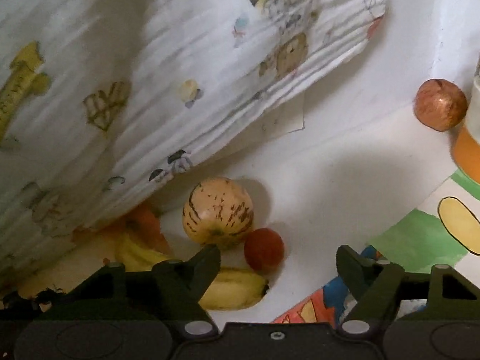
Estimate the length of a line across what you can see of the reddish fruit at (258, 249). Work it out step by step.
Physical span ≈ 2.7 cm
Edge pixels: (244, 249), (284, 249)
Span in the image = 284 - 244 = 40 px
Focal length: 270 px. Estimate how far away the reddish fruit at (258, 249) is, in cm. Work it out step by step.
Depth = focal length × physical span / span in the image = 270 × 2.7 / 40 = 18.2 cm
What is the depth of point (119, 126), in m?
0.143
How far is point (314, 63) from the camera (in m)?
0.180
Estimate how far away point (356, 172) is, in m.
0.241
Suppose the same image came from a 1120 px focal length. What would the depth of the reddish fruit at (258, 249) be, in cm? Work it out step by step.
Depth = focal length × physical span / span in the image = 1120 × 2.7 / 40 = 75.6 cm
